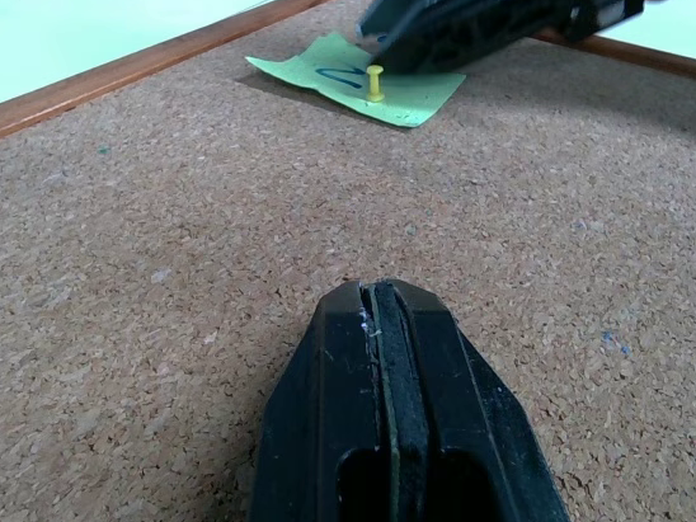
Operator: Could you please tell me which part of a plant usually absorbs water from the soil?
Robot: The roots
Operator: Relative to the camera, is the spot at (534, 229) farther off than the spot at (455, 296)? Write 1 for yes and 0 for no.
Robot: 1
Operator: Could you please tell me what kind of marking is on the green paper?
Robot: Dark blue handwritten pen strokes
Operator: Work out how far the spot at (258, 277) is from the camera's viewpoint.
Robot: 12.4 cm
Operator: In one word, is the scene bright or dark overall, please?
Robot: Bright
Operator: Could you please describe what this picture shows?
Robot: A black gripper is over a speckled brown corkboard with a wooden frame, where a yellow pushpin stands in a green paper note and another black gripper reaches in from the top.
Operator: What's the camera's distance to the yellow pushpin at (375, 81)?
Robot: 19.2 cm
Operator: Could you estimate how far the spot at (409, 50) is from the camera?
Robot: 19.3 cm
